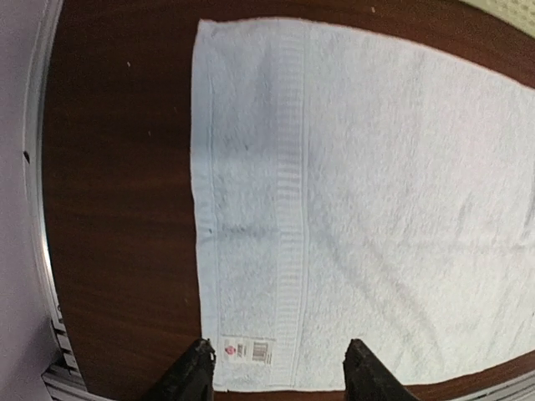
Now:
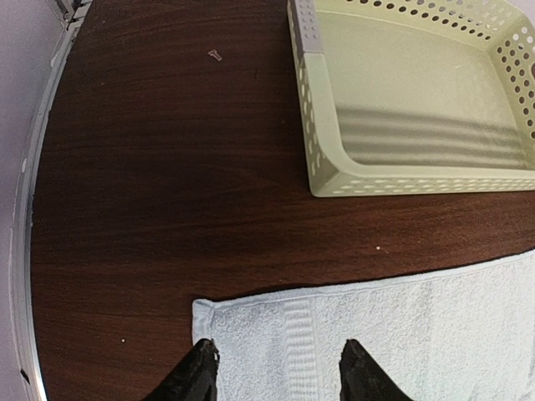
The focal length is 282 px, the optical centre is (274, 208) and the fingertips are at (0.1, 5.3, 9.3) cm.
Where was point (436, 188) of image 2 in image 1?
out of view
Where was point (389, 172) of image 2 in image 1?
out of view
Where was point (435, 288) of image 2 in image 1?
[429, 61]
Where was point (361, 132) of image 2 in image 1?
out of view
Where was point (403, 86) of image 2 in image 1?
out of view
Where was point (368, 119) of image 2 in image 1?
out of view
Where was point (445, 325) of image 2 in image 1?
[438, 101]
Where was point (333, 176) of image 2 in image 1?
out of view
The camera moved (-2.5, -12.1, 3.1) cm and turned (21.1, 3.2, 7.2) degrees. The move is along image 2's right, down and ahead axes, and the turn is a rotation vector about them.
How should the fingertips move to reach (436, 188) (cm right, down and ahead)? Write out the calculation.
In image 1: out of view, so can't triangulate
Depth by eye ~ 17.9 cm
Right of the camera ~ 11.6 cm
Down from the camera ~ -1.5 cm
Offset = (right, down, depth) - fingertips = (11.6, -1.5, 17.9) - (0.1, 5.3, 9.3) = (11.5, -6.8, 8.6) cm
Between the fingers? no
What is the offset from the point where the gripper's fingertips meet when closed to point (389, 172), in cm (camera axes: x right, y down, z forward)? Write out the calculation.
In image 1: out of view, so can't triangulate
Depth by eye ~ 11.6 cm
Right of the camera ~ 5.1 cm
Down from the camera ~ -1.6 cm
Offset = (right, down, depth) - fingertips = (5.1, -1.6, 11.6) - (0.1, 5.3, 9.3) = (5.0, -6.9, 2.3) cm
Between the fingers? no
